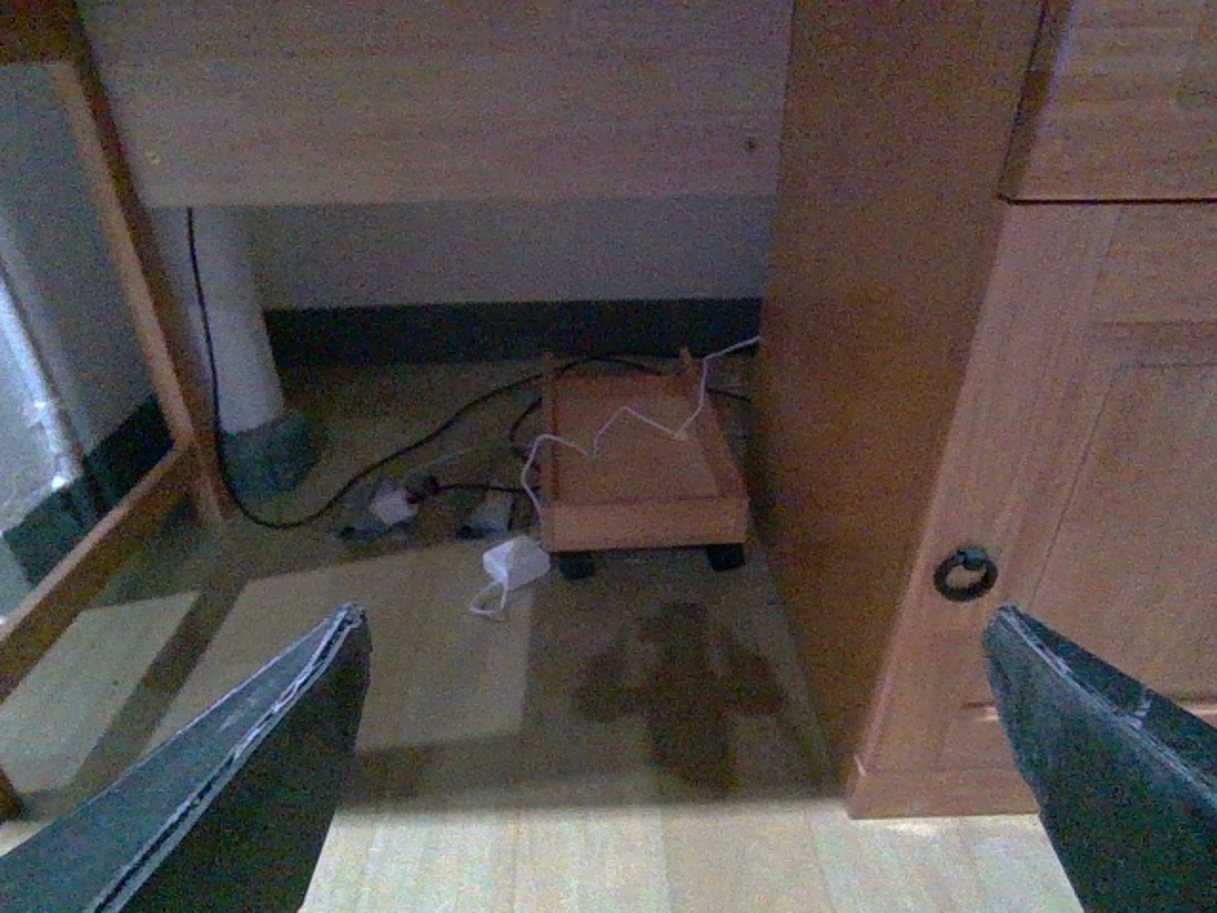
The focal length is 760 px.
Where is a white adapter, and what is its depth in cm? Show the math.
Location: (518, 562)
Opposite edges: (470, 609), (535, 542)
Size in pixels = sqrt((535 - 470)^2 + (609 - 542)^2) = 93 px
Physical size: about 11.6 cm
Depth = focal length * physical size / size in pixels = 760 * 11.6 / 93 = 94.8 cm
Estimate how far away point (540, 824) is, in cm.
66.6
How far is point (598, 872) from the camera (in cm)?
62.8
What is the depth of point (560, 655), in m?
0.83
